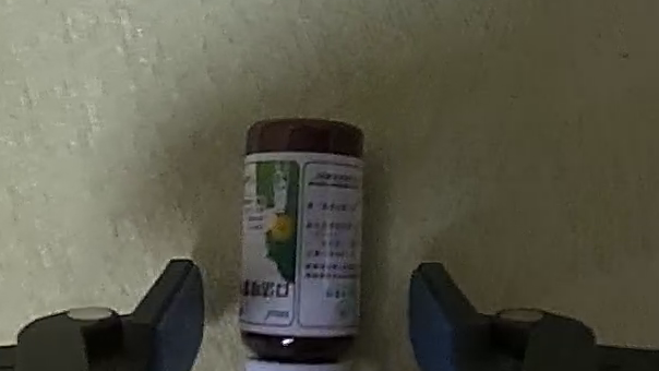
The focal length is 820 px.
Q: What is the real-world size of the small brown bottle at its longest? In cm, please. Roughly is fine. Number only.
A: 4
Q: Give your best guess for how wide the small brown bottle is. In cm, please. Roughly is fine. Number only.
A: 2
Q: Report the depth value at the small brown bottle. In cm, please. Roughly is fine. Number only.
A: 15
